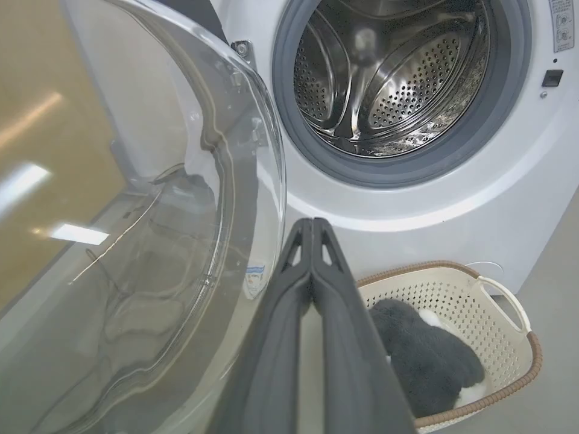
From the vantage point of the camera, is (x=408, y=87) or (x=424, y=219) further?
(x=408, y=87)

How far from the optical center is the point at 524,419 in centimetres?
45.5

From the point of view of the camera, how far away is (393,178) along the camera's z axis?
18.73 inches

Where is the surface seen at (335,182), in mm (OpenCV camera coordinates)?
(76, -58, 495)

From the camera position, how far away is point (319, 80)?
2.448 ft

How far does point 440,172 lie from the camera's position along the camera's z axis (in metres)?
0.456

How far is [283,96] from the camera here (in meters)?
0.412

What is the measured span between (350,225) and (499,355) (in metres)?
0.338

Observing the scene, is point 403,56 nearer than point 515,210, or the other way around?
point 515,210

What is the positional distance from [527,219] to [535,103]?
0.206m

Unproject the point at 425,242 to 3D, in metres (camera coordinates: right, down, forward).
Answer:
(0.251, 0.047, 0.528)

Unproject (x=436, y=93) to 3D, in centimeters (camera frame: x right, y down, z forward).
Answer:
(36.8, -31.1, 69.8)

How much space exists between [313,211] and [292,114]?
17.1cm

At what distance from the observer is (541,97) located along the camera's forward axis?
365mm

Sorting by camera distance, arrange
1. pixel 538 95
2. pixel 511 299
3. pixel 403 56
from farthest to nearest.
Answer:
1. pixel 403 56
2. pixel 511 299
3. pixel 538 95

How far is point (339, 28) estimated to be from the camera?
670 mm

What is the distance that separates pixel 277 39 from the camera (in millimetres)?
371

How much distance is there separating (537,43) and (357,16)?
0.431 metres

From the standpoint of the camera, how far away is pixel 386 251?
55.4 centimetres

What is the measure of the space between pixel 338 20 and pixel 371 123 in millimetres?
272

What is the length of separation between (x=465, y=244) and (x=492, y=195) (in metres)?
0.110

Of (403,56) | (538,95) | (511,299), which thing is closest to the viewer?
(538,95)

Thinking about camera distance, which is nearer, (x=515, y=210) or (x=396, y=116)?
(x=515, y=210)
